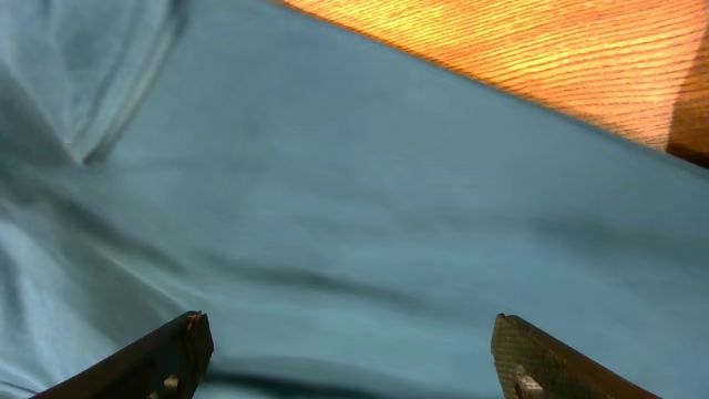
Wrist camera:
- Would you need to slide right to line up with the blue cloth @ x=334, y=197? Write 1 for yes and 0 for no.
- 0
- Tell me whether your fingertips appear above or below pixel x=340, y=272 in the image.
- below
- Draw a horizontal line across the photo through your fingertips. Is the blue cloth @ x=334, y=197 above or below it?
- above
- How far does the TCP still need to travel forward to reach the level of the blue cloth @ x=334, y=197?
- ~0.149 metres
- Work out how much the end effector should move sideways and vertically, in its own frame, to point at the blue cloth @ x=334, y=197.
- left: 0.013 metres / down: 0.030 metres
